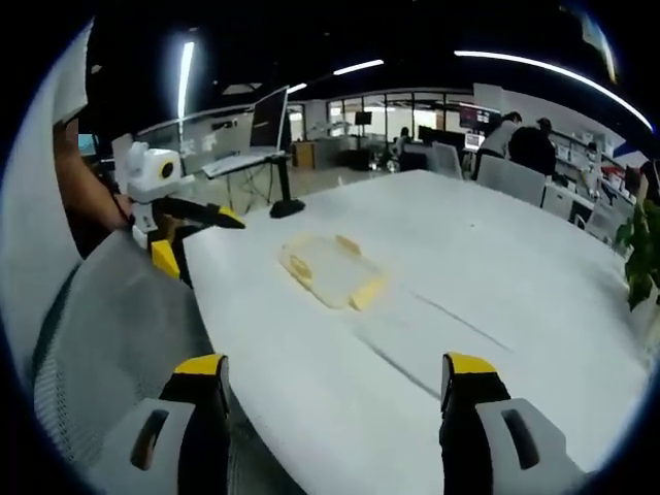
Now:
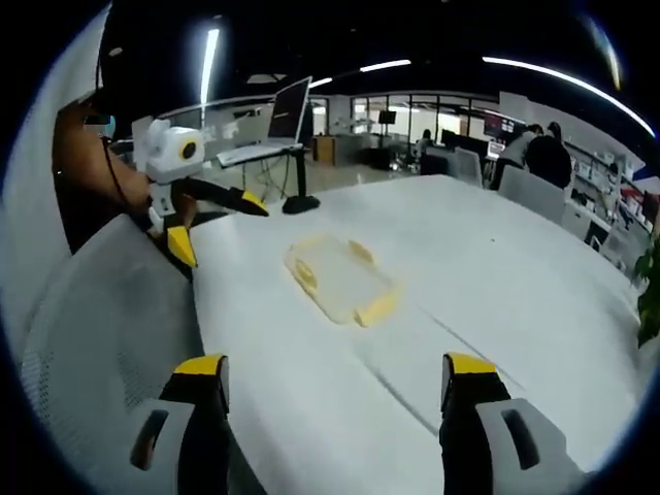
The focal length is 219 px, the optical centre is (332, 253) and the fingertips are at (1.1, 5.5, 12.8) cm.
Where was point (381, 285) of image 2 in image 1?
[369, 273]
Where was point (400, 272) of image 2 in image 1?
[387, 260]
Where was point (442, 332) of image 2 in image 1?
[434, 310]
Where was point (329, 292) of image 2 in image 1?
[324, 282]
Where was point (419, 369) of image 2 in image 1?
[415, 343]
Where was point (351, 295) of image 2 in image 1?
[343, 283]
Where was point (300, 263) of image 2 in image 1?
[294, 259]
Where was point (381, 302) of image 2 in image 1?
[371, 287]
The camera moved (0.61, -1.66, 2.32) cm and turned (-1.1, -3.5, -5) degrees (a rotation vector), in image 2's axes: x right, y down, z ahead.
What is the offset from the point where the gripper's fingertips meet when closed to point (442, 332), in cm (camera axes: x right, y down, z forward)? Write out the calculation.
Match in image 1: (434, 310)
Lens distortion: too large to triangulate
Estimated depth ≈ 22.8 cm
Right of the camera ≈ 13.3 cm
Down from the camera ≈ 9.6 cm
Offset = (right, down, depth) - fingertips = (13.3, 9.6, 22.8) - (1.1, 5.5, 12.8) = (12.2, 4.1, 10.0) cm
Would the fingertips close on that exact spot? no
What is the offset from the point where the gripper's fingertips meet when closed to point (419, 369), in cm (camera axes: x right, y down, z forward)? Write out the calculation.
Match in image 1: (415, 343)
Lens distortion: too large to triangulate
Estimated depth ≈ 19.1 cm
Right of the camera ≈ 8.9 cm
Down from the camera ≈ 12.1 cm
Offset = (right, down, depth) - fingertips = (8.9, 12.1, 19.1) - (1.1, 5.5, 12.8) = (7.8, 6.6, 6.3) cm
Would the fingertips close on that exact spot? no
